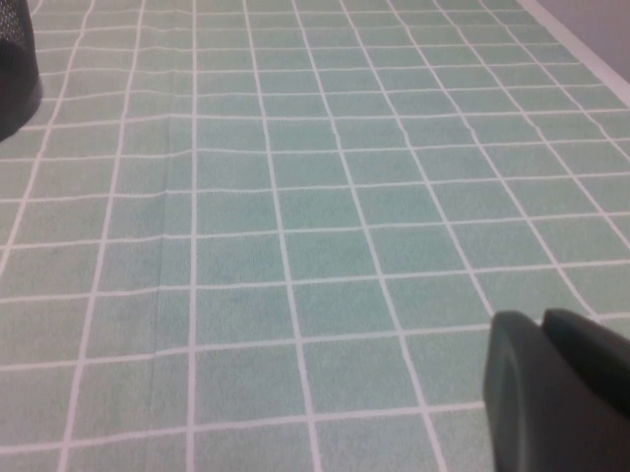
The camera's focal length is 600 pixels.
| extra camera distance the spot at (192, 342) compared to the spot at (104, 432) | 0.04 metres |
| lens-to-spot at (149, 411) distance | 0.27 metres |
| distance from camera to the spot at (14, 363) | 0.28 metres |
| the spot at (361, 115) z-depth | 0.48 metres |
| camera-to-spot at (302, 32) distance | 0.59 metres |
